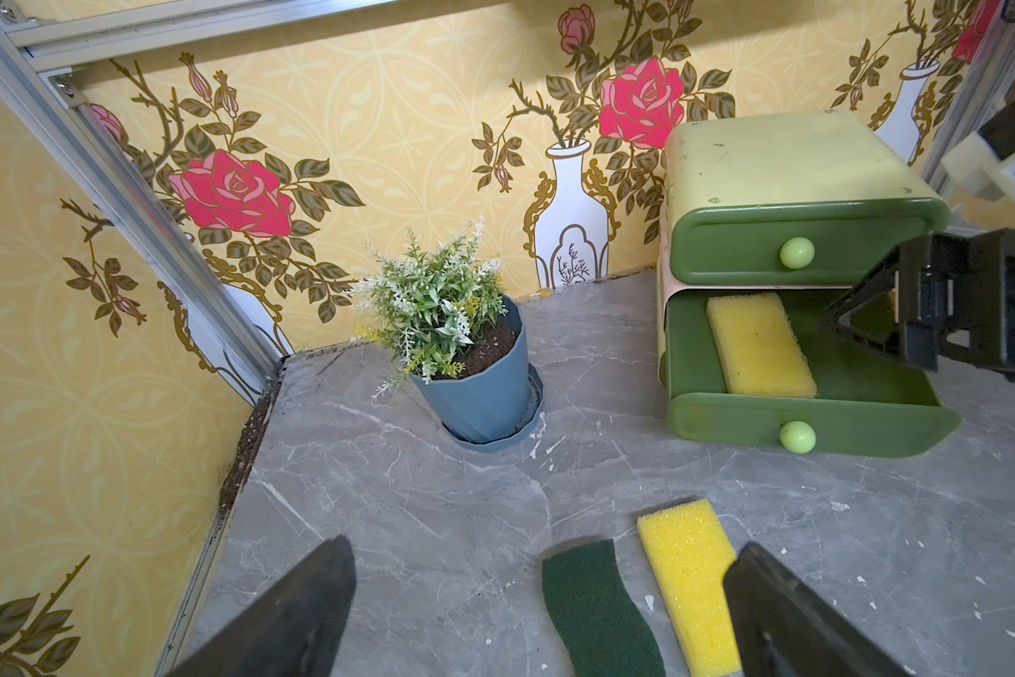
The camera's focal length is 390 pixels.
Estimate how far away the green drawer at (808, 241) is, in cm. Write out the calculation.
Real size ≈ 6.4 cm
Edge pixels: (807, 203), (811, 284)
Apparent size = √((811 - 807)² + (284 - 203)²) = 81 px
Depth = focal length · real size / apparent size = 390 · 6.4 / 81 = 30.8 cm
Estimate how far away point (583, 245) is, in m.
0.65
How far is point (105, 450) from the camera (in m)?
0.39
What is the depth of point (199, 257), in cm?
52.7
